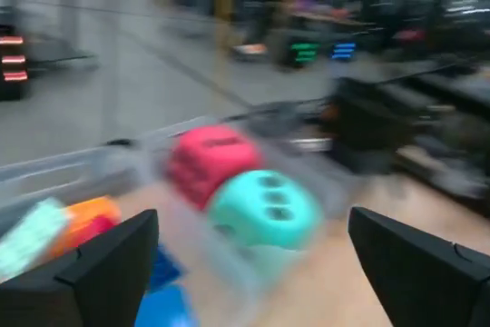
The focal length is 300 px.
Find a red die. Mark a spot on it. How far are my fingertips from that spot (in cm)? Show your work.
Where the fingertips would meet: at (252, 218), depth ≈ 11.0 cm
Red die: at (210, 163), depth ≈ 30.4 cm
Forward = object depth − fingertip depth = 30.4 − 11.0 = 19.4 cm
Right of the fingertips ≈ -2.6 cm
Down from the fingertips ≈ -2.3 cm
Straight-line distance = √(forward² + right² + down²) = √(19.4² + (-2.6)² + (-2.3)²) = 19.7 cm
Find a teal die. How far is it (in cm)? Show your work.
Pixel: (265, 209)
Edges: (225, 183), (307, 240)
Apparent span = √((307 − 225)² + (240 − 183)²) = 100 px
Physical span ≈ 8.8 cm
Distance from the camera = focal length × physical span / apparent span = 300 × 8.8 / 100 = 26.4 cm
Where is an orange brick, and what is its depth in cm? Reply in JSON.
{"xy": [83, 222], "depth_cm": 26.5}
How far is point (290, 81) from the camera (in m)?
3.868
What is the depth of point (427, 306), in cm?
7.1
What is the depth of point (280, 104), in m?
0.512
